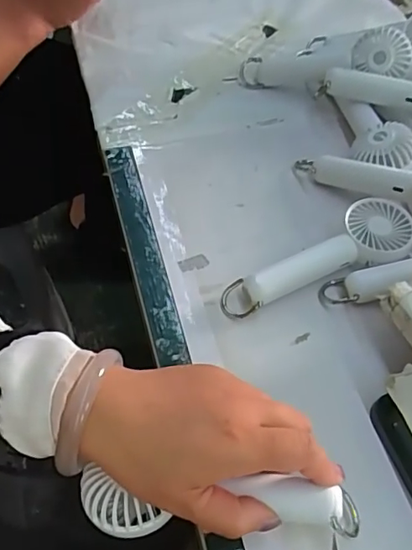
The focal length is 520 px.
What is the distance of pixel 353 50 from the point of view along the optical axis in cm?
52.1

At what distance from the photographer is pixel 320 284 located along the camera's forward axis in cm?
40.4

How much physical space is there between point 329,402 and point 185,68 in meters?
0.381

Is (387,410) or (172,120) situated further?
(172,120)

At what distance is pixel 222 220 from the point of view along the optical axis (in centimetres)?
44.0

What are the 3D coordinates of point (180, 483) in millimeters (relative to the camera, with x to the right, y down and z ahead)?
(-12, 103, 251)

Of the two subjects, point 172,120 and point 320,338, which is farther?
point 172,120

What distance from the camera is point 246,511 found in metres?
0.265

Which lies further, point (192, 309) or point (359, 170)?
point (359, 170)

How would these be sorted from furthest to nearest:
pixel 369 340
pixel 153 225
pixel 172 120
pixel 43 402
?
pixel 172 120
pixel 153 225
pixel 369 340
pixel 43 402

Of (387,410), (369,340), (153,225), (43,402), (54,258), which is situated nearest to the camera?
(43,402)

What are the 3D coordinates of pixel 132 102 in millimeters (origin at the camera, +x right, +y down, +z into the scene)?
(-71, -166, 520)

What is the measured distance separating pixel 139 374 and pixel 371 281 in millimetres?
196

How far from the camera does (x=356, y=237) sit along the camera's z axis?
40.4 centimetres

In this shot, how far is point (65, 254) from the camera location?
134.0 cm

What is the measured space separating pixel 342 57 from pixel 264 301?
0.287m

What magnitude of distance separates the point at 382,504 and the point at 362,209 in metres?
0.224

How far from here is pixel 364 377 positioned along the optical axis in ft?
1.177

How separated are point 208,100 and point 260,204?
0.147 meters

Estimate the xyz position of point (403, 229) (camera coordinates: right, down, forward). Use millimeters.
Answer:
(156, -35, 411)

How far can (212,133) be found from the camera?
0.513m

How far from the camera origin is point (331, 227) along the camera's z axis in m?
0.422
